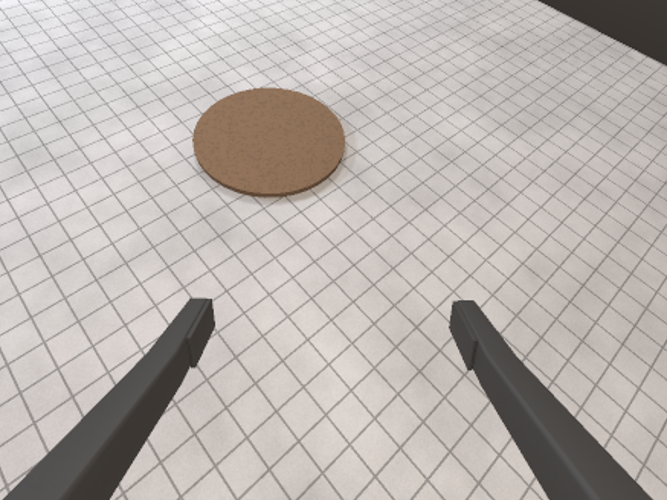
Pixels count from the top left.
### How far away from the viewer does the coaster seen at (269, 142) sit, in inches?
10.2

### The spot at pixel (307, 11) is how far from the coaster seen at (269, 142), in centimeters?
18.2

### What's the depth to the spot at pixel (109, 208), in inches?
8.9

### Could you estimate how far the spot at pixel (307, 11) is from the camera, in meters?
0.355

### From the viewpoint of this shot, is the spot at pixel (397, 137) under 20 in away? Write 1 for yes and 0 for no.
1

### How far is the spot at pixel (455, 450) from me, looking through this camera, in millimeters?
178

